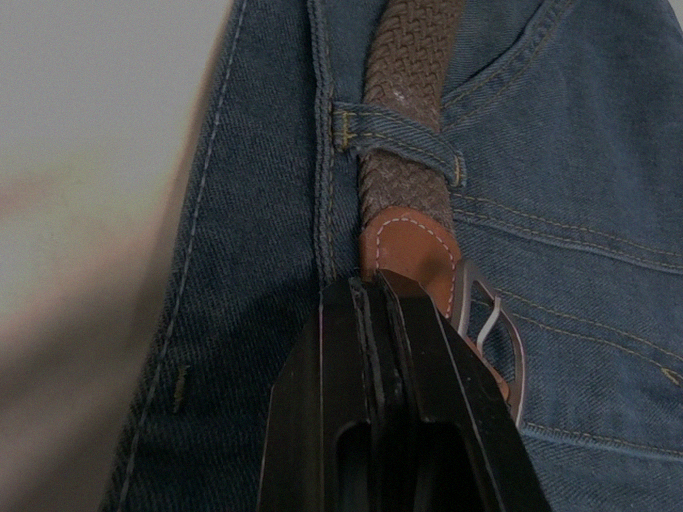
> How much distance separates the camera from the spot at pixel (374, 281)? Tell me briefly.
Roughly 94 mm from the viewpoint.
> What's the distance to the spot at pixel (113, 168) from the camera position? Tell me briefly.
Close to 102 mm.
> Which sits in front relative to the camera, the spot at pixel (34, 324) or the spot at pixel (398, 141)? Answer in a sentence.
The spot at pixel (34, 324) is closer to the camera.
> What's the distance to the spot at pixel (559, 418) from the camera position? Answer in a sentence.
Its depth is about 125 mm.
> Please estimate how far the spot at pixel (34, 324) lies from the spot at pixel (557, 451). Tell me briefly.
~141 mm
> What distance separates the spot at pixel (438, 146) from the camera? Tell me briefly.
121 mm.
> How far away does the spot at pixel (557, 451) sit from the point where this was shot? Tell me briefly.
About 123 mm from the camera.
